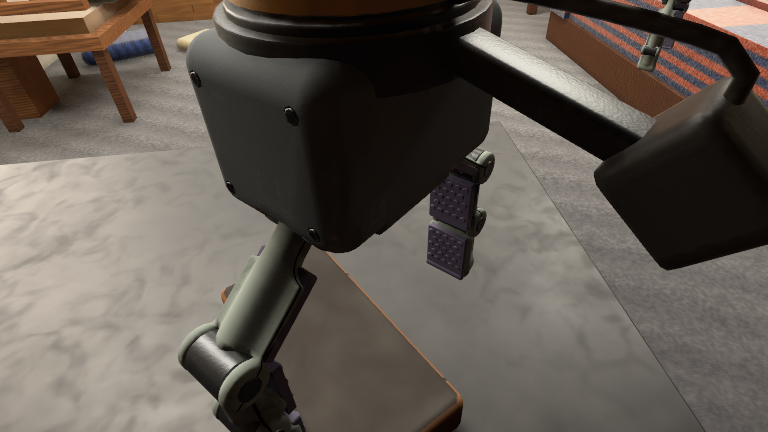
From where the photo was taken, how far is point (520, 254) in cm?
35.6

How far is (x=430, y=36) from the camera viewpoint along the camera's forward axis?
8.9cm

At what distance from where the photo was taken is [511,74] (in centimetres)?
8.9

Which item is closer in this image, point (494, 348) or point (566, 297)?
point (494, 348)

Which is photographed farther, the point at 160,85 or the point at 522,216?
the point at 160,85

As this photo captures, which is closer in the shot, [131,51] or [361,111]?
[361,111]

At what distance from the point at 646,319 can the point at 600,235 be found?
0.401 meters

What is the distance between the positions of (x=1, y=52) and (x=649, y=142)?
122.80 inches

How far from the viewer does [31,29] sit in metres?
2.304

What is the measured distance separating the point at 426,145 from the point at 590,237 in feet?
5.888

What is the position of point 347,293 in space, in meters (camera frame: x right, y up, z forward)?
(-0.024, -0.051, 0.293)

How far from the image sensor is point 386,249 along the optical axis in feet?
1.203

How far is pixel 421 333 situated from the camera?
302 millimetres

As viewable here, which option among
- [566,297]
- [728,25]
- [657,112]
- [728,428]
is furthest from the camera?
[657,112]

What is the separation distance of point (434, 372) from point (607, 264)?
1578 millimetres

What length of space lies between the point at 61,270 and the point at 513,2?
15.469ft

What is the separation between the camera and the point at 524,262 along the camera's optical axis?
350 millimetres

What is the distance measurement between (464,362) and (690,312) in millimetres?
1506

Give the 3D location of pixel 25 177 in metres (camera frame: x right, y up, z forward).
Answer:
(-0.383, 0.041, 0.472)

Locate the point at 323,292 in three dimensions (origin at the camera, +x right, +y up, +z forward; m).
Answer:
(-0.040, -0.051, 0.294)

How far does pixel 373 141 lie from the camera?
0.099 m

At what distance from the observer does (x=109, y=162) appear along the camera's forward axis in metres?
0.489

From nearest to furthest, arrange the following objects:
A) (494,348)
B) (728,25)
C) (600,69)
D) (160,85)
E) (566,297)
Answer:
(494,348) < (566,297) < (728,25) < (600,69) < (160,85)
